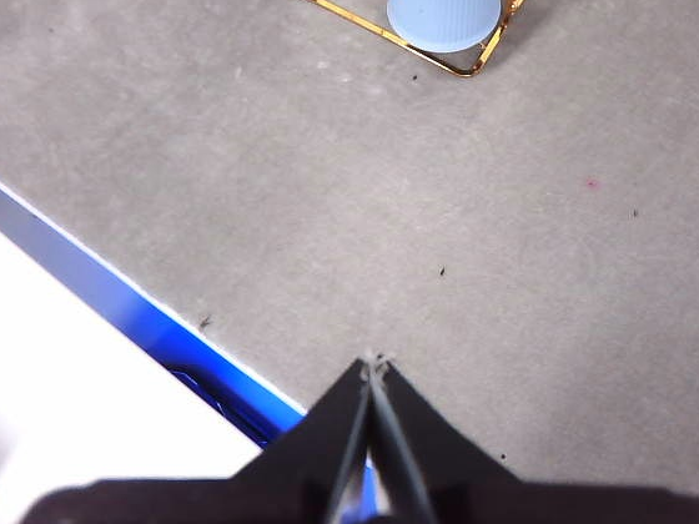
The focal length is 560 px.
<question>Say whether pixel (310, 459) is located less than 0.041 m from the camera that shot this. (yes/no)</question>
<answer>no</answer>
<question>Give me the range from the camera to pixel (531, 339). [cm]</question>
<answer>The depth is 36.7 cm.</answer>
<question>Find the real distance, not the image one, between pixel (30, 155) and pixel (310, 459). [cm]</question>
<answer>roughly 41.7 cm</answer>
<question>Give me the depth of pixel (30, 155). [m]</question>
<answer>About 0.420 m from the camera.</answer>
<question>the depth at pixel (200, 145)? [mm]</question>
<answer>About 423 mm.</answer>
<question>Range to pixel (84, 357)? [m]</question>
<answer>Estimated at 0.358 m.</answer>
